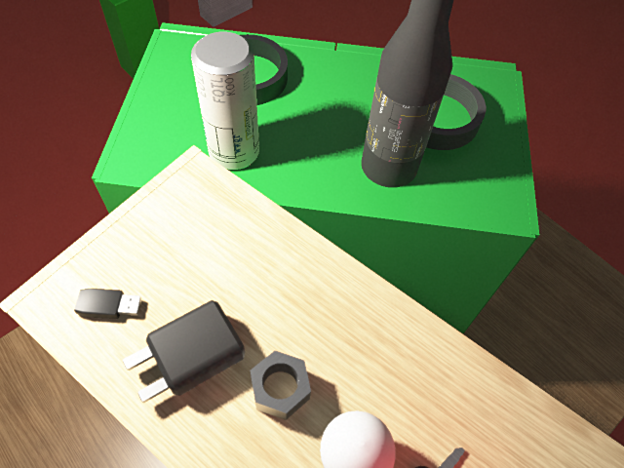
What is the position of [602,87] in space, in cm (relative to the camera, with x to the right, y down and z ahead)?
(132.3, -67.0, 250.2)

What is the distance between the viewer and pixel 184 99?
2.000 feet

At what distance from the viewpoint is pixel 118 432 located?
34.68 inches

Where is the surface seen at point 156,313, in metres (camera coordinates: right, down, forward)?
(-0.100, 0.051, 0.348)

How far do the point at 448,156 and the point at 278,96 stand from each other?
0.201 m

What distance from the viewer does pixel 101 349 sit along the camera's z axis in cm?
33.4

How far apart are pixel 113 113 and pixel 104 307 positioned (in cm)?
214.9

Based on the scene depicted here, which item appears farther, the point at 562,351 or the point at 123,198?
the point at 562,351

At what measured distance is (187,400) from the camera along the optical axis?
320 millimetres

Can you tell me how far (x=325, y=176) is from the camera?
0.561 meters

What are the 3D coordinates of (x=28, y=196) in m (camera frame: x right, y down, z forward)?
(-1.075, -0.143, 2.054)

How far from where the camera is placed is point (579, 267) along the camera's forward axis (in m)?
1.082

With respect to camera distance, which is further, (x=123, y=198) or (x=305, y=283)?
(x=123, y=198)

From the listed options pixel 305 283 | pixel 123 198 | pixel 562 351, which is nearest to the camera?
pixel 305 283

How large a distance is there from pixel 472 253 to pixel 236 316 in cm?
31.3

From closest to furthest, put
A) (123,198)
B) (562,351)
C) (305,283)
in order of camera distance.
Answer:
1. (305,283)
2. (123,198)
3. (562,351)

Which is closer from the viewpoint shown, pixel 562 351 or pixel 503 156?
pixel 503 156

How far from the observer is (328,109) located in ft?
2.005

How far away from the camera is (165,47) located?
2.143 feet

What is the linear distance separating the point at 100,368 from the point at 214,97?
25.0 centimetres

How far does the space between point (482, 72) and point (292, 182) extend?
0.281 metres

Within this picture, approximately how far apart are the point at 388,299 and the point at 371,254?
0.794 feet

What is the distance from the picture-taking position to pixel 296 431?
12.35 inches
